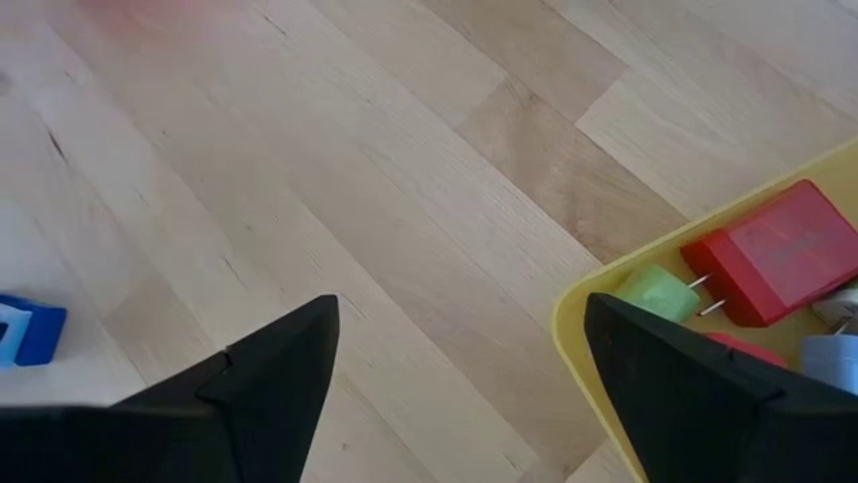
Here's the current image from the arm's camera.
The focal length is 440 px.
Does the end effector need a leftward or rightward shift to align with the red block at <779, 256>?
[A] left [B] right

[B]

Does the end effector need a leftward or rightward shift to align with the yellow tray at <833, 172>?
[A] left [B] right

[B]

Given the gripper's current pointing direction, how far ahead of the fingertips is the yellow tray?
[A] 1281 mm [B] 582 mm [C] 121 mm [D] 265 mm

[C]

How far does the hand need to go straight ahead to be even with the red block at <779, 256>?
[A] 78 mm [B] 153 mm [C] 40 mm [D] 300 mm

[A]

